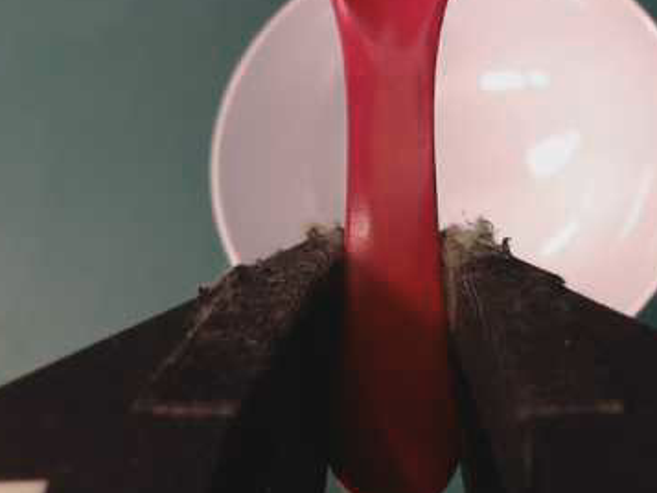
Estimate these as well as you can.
Work out how far the spot at pixel <576, 28> is from the camera's viewpoint. Round it.
Answer: 16 inches
What's the straight distance from the bowl at <600, 148> over to the spoon at <391, 28>? Round it.
Answer: 10 inches
Identify the one closer to the camera: the spoon at <391, 28> or the bowl at <600, 148>.
Answer: the spoon
Distance of the spot at pixel <490, 122> from the lens? Round it.
Answer: 17 inches
